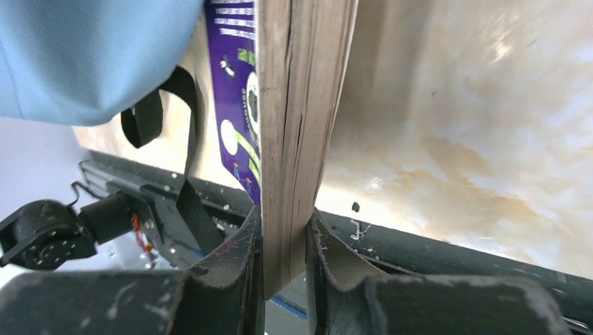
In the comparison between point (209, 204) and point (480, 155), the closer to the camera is point (480, 155).
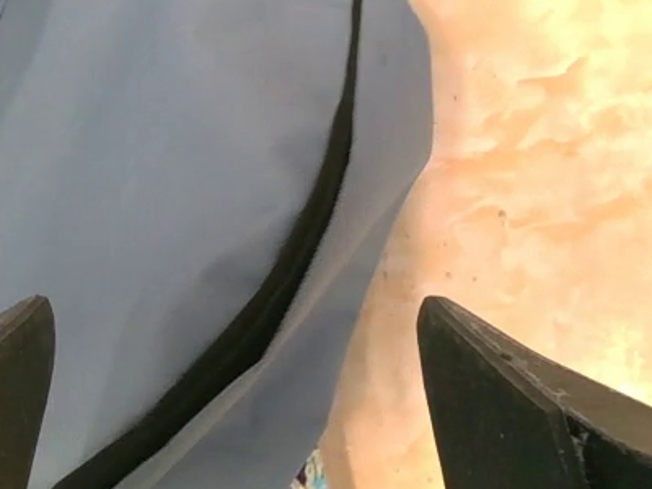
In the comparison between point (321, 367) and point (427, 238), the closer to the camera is point (321, 367).
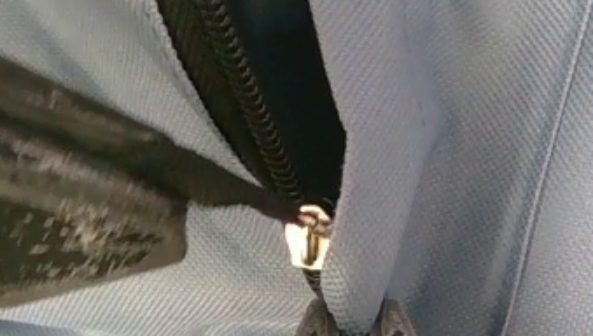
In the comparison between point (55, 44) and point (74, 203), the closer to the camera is point (74, 203).
